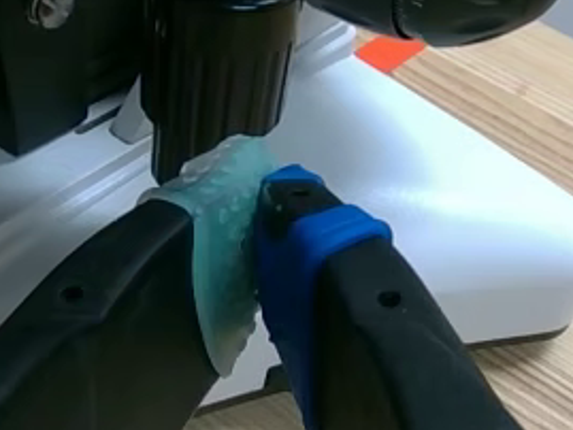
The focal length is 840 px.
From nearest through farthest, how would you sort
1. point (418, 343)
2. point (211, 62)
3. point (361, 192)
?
point (418, 343) → point (211, 62) → point (361, 192)

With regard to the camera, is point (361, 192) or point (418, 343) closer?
point (418, 343)

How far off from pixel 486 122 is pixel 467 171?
11.7 centimetres

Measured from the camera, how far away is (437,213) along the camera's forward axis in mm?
221

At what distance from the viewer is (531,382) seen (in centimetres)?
25.1

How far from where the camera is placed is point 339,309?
9.5 cm

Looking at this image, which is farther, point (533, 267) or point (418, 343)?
point (533, 267)

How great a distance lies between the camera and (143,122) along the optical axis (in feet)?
0.649

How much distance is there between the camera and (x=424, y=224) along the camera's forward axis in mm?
219

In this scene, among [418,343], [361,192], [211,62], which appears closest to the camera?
[418,343]

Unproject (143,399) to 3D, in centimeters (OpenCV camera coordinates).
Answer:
(-1.7, 2.2, 10.2)

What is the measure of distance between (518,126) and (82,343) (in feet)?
0.946

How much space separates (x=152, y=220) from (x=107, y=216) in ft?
0.262

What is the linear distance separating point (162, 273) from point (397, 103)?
0.513 feet

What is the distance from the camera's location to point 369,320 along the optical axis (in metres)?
0.088

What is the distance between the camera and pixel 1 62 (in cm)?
16.5

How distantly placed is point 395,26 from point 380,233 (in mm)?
89

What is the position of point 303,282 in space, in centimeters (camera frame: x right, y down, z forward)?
(0.2, 0.8, 10.6)

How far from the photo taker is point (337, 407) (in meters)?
0.100

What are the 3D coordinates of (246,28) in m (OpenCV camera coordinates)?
(-0.007, -0.031, 0.139)

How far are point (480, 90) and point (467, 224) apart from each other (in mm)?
152

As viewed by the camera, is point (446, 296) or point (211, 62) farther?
point (446, 296)

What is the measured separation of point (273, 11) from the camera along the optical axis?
0.139 metres
